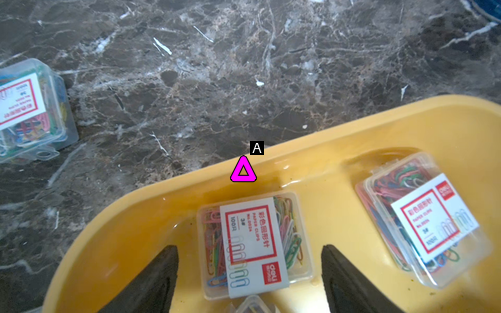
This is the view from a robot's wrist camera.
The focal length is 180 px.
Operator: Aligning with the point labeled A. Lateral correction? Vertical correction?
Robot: left 0.1in, up 1.8in
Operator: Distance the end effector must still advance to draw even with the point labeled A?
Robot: 0.4in
